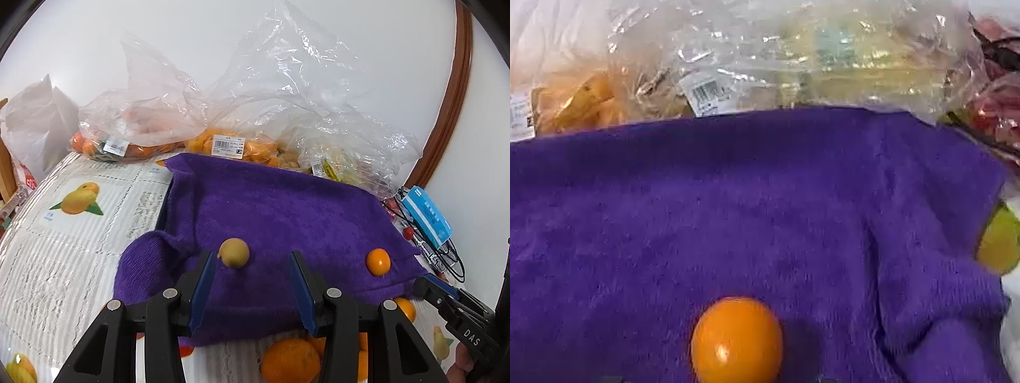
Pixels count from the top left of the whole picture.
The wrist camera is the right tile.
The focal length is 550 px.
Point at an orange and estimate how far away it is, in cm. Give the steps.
Pixel: (737, 347)
Endpoints: (690, 349), (783, 349)
Apparent size = 783 - 690 = 93 px
Real size ≈ 3.1 cm
Distance from the camera = focal length · real size / apparent size = 550 · 3.1 / 93 = 18.3 cm
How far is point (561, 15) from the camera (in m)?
0.319
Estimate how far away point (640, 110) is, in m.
0.331
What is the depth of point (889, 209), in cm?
22.9
